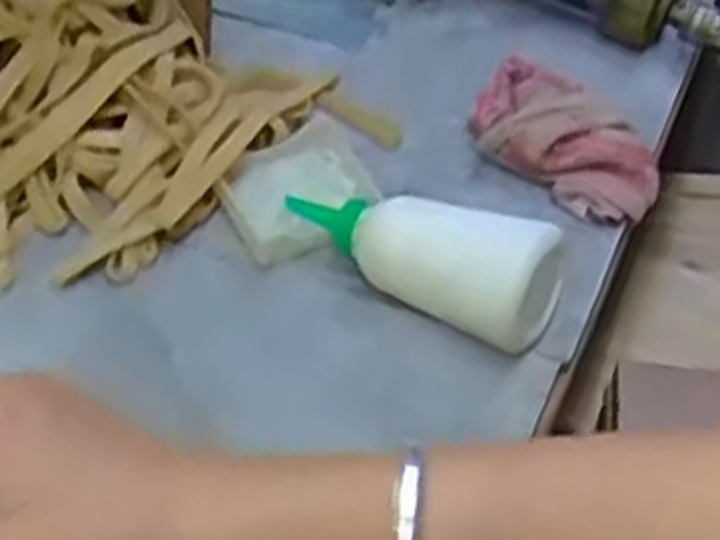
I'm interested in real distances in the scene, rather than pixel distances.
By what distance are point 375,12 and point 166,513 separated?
448 mm

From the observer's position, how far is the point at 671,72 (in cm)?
72.7

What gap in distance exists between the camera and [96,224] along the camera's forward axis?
2.093 ft

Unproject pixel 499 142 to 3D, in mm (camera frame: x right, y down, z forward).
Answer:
(79, -72, 667)

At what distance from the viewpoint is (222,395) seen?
57.6cm

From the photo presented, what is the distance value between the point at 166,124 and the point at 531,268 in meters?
0.222

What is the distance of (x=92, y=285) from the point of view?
2.050ft

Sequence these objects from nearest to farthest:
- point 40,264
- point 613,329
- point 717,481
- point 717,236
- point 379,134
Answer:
point 717,481
point 40,264
point 379,134
point 613,329
point 717,236

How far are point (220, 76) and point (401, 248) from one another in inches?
6.53

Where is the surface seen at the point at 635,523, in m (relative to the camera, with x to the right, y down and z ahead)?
(0.090, 0.083, 0.377)

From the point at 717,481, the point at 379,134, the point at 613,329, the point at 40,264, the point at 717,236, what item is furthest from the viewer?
the point at 717,236

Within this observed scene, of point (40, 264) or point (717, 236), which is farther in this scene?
point (717, 236)

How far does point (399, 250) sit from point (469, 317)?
5.0cm

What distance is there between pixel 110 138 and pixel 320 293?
0.144m

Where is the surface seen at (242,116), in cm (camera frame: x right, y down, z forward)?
(-6.3, -8.3, 65.6)

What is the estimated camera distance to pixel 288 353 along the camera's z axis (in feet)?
1.907

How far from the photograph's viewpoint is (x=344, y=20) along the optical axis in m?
0.752

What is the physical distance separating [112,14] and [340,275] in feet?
0.651

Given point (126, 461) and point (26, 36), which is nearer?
point (126, 461)

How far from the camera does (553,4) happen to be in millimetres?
757

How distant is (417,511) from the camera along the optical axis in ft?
1.313

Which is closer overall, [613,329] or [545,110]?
[545,110]

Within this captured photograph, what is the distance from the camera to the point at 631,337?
97.7cm
